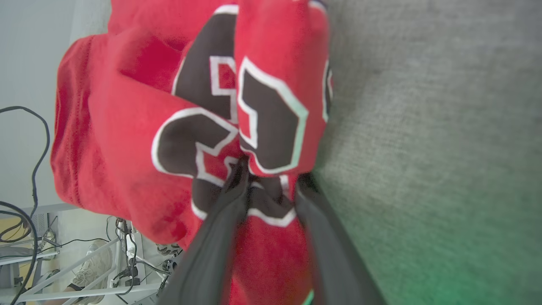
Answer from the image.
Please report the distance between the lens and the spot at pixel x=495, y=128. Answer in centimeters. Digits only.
4.7

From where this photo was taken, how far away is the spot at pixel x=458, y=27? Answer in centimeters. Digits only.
4.9

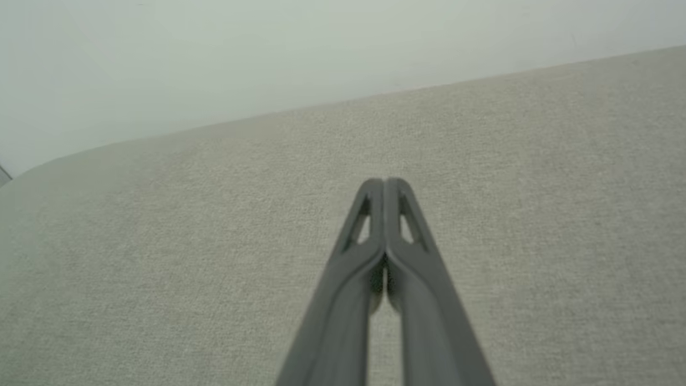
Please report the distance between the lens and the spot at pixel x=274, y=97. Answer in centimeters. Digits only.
73.3

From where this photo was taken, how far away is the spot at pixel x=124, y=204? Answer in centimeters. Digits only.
46.5

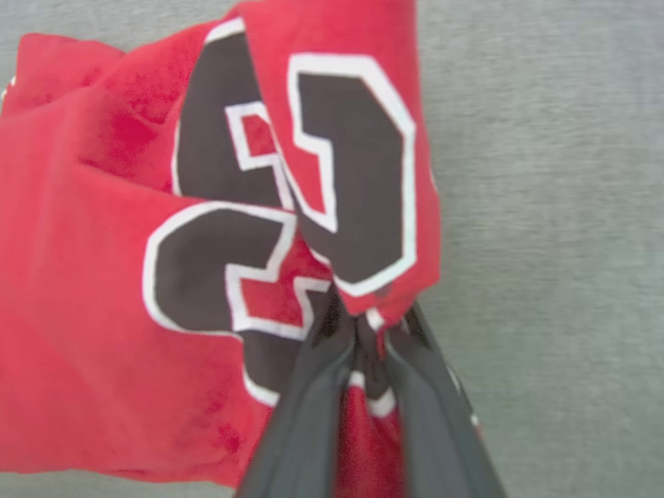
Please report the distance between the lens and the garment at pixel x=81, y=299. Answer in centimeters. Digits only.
12.1

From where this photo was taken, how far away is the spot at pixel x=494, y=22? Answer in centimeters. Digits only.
15.1

